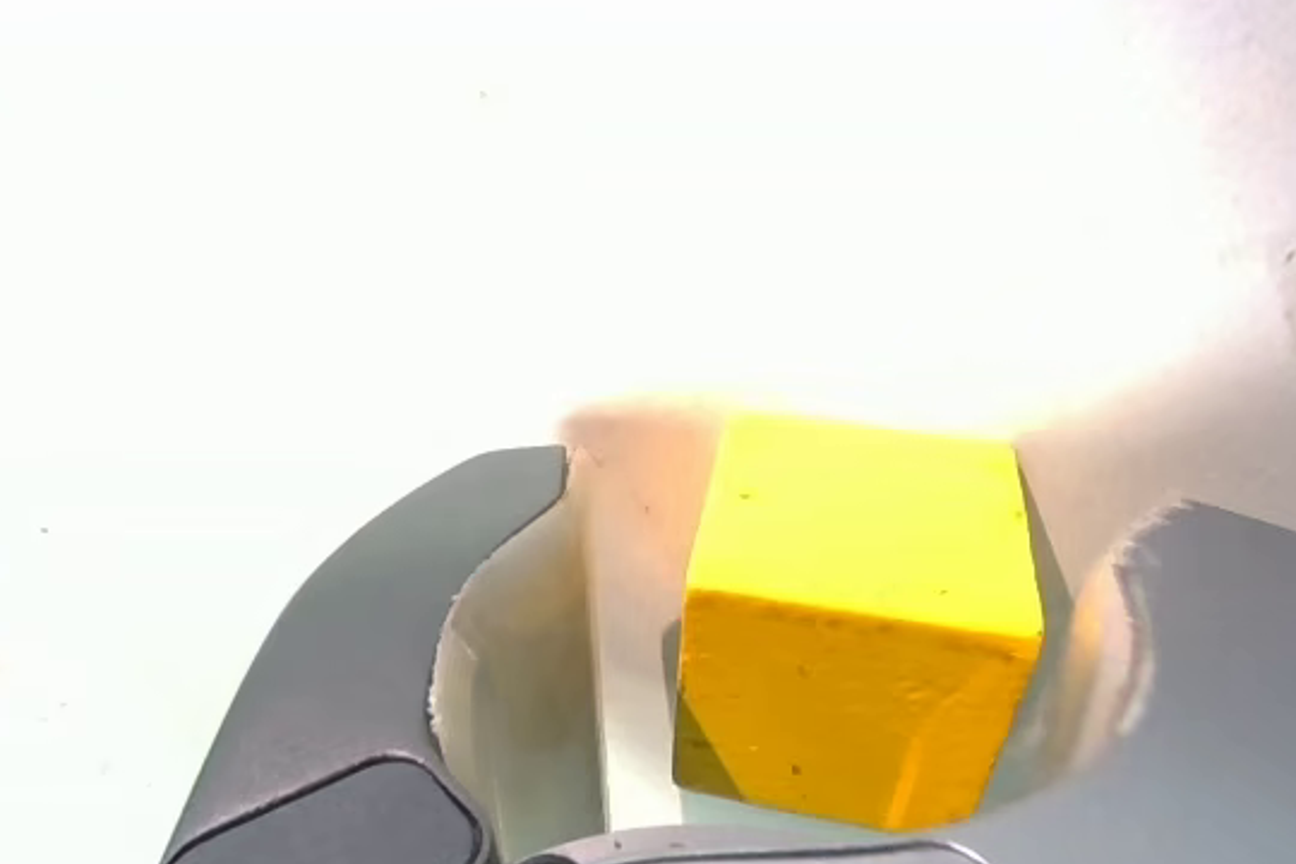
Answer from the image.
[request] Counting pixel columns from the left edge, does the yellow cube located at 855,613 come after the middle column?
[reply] yes
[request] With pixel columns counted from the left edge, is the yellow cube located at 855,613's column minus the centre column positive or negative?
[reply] positive
